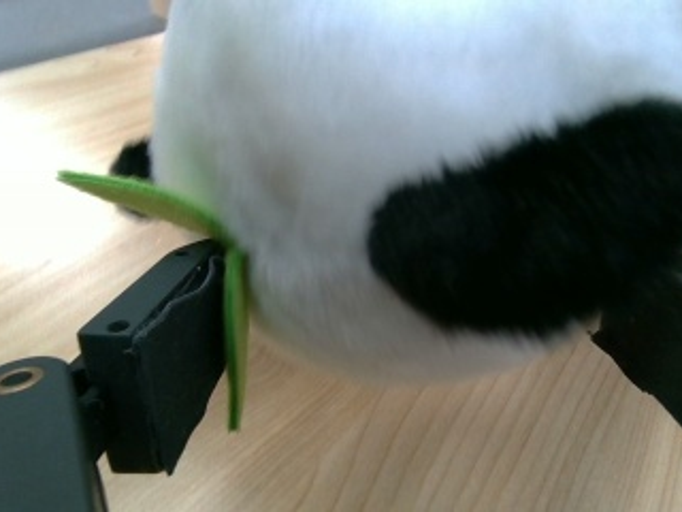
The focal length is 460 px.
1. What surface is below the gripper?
It is a light wooden surface with visible grain.
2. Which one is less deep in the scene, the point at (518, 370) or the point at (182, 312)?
the point at (182, 312)
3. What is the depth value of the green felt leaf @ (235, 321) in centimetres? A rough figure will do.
9 cm
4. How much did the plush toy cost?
I can't tell the toy's price from the photo.
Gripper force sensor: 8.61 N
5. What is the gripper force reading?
8.61 N
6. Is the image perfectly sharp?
No, it's somewhat blurry.
